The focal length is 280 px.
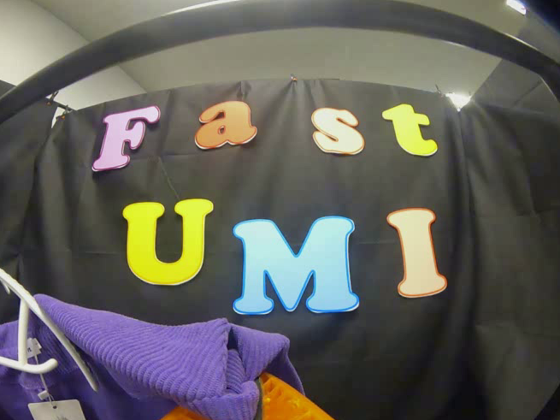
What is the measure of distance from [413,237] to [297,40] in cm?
217.2

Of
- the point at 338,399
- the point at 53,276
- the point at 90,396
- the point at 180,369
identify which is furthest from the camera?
the point at 53,276

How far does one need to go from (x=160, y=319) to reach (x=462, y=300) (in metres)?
0.961

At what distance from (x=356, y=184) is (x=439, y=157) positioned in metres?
0.389

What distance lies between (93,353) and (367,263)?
0.763 m

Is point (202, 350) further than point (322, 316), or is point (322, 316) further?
point (322, 316)

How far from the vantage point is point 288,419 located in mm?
75

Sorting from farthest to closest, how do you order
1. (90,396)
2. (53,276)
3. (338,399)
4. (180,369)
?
(53,276) > (338,399) > (90,396) > (180,369)

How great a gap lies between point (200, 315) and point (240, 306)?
126mm

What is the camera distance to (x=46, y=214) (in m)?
0.800

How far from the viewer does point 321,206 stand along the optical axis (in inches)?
32.48

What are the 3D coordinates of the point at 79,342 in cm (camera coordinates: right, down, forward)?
(-9.8, 7.1, 9.2)

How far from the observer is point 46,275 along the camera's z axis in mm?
731

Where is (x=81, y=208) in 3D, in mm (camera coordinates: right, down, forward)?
(-728, -32, 825)

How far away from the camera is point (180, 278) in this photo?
759 mm

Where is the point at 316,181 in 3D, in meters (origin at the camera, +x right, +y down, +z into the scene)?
(0.116, -0.102, 0.854)

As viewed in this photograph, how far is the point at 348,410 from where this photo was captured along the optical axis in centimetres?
60.4

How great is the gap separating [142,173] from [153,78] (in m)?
2.253

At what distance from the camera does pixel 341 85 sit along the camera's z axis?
3.339 ft

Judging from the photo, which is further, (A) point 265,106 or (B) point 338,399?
(A) point 265,106

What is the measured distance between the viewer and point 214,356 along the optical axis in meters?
0.100

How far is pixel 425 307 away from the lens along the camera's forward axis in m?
0.710
